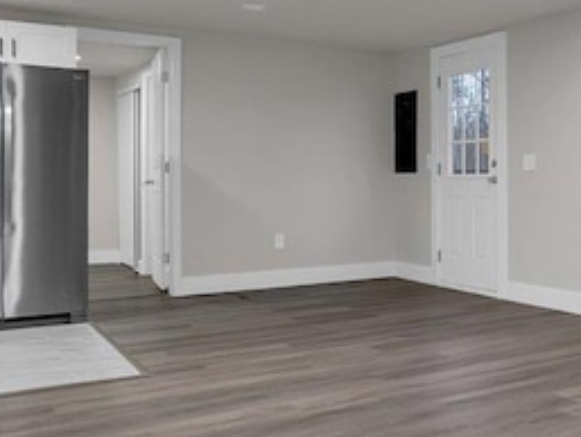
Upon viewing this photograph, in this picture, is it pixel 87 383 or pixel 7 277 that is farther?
pixel 7 277

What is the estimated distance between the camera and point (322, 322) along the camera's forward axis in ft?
16.7

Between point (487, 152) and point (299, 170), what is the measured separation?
72.3 inches

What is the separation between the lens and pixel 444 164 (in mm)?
6660

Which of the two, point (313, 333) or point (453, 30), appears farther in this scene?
point (453, 30)

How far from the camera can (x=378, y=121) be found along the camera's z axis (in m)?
7.26

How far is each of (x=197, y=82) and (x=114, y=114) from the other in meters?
2.66

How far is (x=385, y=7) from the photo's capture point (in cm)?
529

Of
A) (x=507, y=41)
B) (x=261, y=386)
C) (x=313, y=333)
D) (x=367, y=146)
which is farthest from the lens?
(x=367, y=146)

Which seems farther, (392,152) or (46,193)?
(392,152)

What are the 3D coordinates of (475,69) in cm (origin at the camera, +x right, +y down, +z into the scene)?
(169, -135, 620)

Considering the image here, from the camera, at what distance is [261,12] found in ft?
18.5

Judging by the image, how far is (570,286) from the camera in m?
5.22

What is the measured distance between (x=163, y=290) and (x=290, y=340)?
7.96ft

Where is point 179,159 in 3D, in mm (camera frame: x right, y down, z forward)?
(-921, -517, 6387)

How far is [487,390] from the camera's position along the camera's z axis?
3.33 meters

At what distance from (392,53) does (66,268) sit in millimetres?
3820

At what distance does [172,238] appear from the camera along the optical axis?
645 centimetres

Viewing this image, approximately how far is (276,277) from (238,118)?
152 cm

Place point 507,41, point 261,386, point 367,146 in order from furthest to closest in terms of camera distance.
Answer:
point 367,146 → point 507,41 → point 261,386

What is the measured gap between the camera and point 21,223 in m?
5.25

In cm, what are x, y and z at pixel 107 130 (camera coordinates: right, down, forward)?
(-210, -106, 885)

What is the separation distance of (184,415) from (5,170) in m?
2.75
